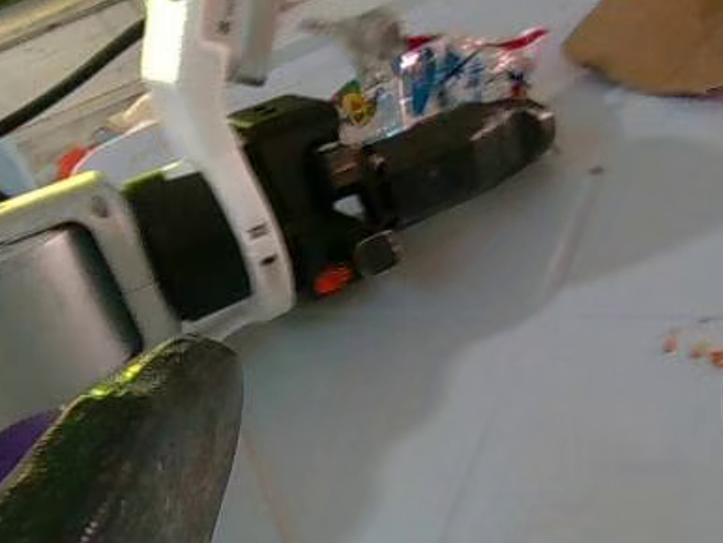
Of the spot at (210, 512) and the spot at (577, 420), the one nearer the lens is the spot at (210, 512).
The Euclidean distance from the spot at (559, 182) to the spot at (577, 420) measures eleven centimetres.
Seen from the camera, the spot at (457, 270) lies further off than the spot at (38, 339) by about five centimetres.
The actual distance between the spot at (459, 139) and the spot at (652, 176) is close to seven centimetres.
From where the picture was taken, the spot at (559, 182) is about twenty-eight centimetres away.
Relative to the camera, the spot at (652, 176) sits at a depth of twenty-seven centimetres.
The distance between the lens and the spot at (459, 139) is twenty-seven centimetres.
